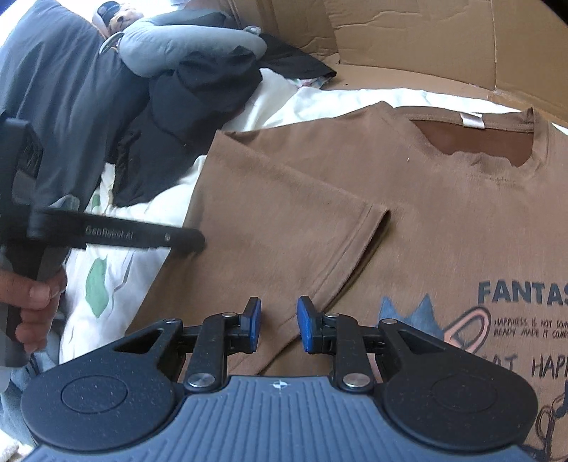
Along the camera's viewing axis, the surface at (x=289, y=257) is 188mm out.
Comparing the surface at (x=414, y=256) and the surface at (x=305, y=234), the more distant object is the surface at (x=305, y=234).
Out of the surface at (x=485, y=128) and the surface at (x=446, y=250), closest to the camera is the surface at (x=446, y=250).
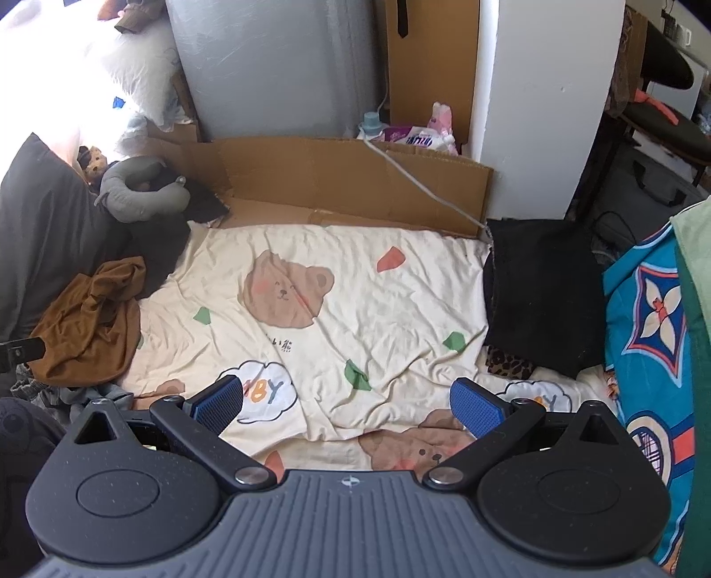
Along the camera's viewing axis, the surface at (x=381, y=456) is 493mm out.
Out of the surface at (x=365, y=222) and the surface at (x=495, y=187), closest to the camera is the surface at (x=495, y=187).
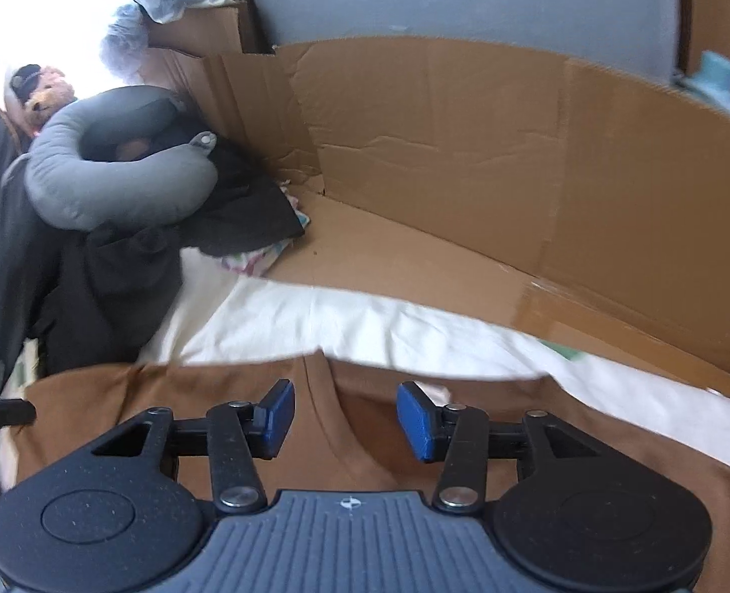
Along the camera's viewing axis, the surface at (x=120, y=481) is 50mm out.
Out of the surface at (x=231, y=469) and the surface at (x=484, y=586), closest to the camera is the surface at (x=484, y=586).
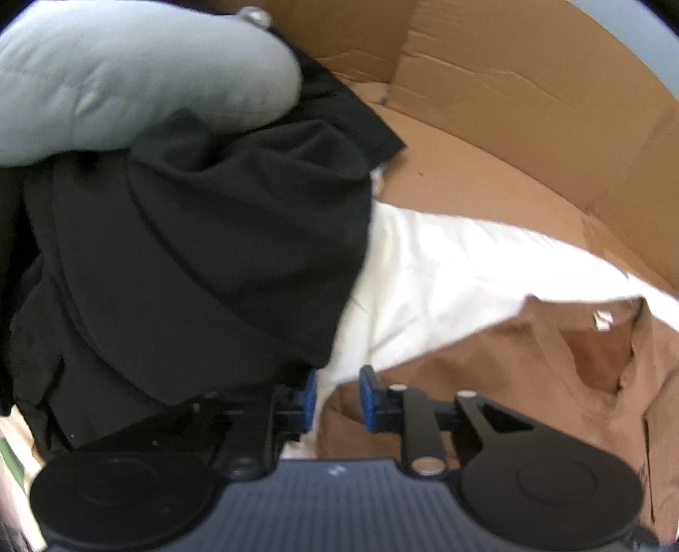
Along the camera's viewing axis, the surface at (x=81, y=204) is 90mm out.
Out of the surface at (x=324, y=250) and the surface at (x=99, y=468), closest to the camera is the surface at (x=99, y=468).
